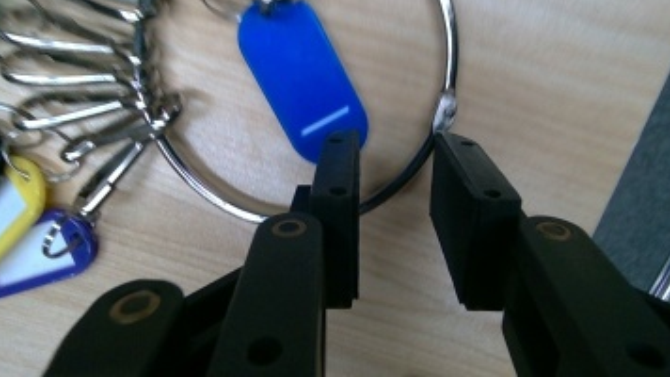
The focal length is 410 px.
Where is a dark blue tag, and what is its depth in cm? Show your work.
Pixel: (285, 42)
Opposite edges: (265, 95), (338, 59)
Size in the image = sqrt((338 - 265)^2 + (95 - 59)^2) = 81 px
Real size: about 2.1 cm
Depth = focal length * real size / size in the image = 410 * 2.1 / 81 = 10.6 cm
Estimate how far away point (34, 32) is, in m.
0.108
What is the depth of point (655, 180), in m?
0.766
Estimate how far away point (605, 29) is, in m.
0.108
